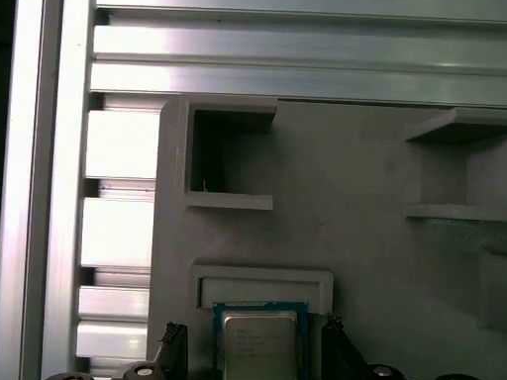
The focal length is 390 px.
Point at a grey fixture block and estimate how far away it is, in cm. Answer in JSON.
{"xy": [482, 157], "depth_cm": 15.7}
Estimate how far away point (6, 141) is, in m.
0.18
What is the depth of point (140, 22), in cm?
18.4
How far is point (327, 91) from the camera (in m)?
0.18
